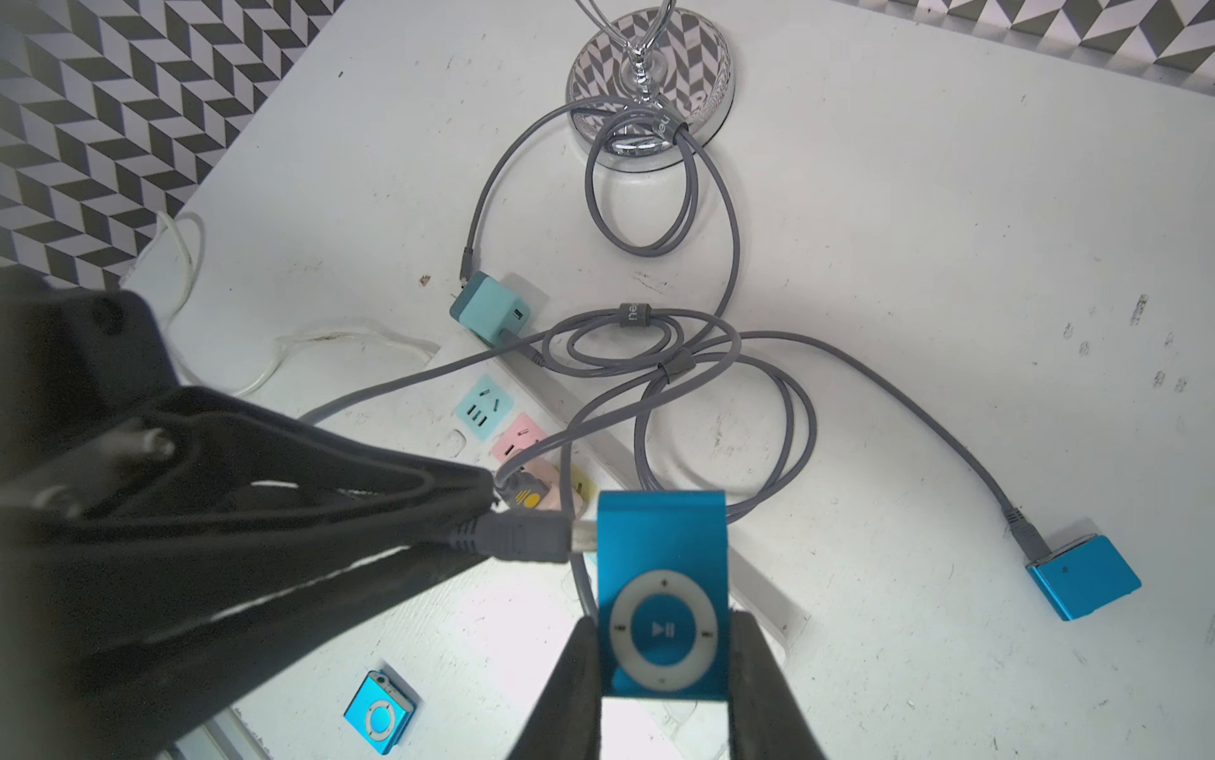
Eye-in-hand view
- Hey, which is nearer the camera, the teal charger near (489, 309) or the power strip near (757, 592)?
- The power strip
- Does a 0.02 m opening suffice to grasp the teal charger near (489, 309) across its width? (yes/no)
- No
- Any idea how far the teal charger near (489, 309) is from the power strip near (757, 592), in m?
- 0.262 m
